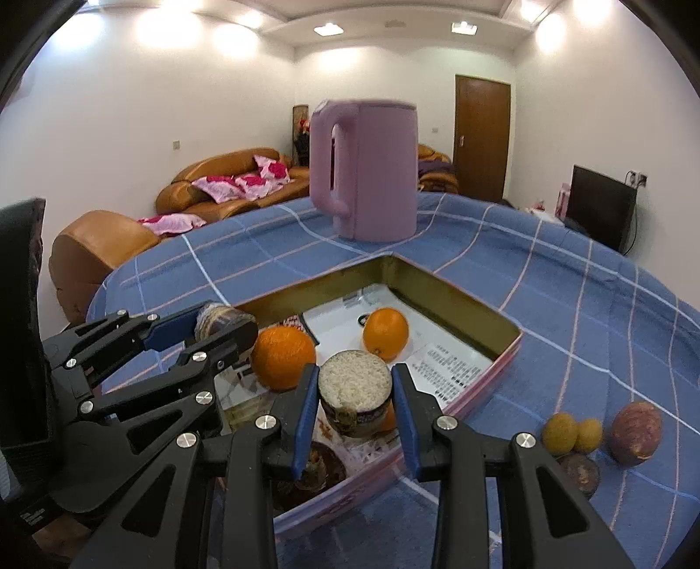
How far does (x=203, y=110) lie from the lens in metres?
2.047

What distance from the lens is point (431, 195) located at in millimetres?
453

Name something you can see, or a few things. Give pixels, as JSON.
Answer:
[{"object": "blue checked cloth", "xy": [590, 306]}, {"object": "reddish-purple round fruit", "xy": [634, 433]}]

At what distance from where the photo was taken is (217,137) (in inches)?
93.85

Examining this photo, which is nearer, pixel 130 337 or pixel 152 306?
pixel 130 337

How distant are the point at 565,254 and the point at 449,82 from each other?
426.3cm

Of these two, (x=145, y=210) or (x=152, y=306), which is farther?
(x=145, y=210)

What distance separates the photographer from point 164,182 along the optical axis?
1.942 meters

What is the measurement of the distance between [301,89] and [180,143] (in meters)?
2.578

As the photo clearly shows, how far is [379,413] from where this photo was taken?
108mm

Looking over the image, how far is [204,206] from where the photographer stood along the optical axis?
1848mm

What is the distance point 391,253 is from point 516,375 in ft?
0.520

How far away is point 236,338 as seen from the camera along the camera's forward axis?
138 millimetres

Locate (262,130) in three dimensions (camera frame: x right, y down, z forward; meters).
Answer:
(-1.279, -2.407, 3.071)

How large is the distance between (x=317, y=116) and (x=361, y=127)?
0.203ft

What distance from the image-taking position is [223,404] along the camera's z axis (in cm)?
16.5

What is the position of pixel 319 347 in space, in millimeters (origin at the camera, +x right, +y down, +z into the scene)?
(-27, 37, 215)

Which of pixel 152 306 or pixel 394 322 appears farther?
pixel 152 306
